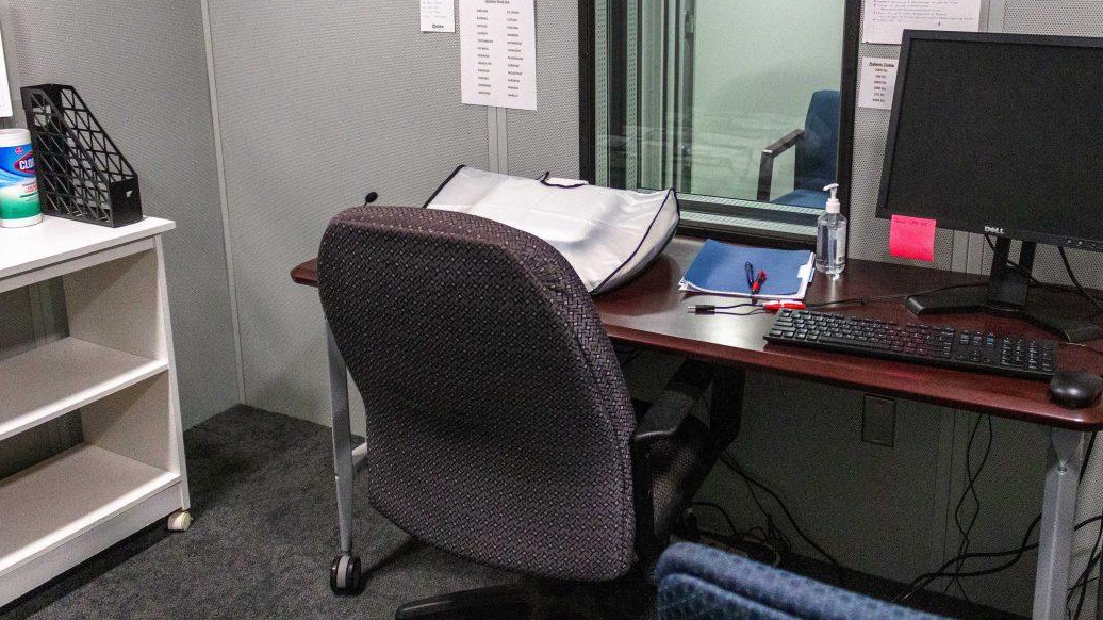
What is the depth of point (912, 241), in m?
1.817
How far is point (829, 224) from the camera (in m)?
1.915
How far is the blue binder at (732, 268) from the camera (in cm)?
191.1
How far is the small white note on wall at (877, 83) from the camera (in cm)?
192.8
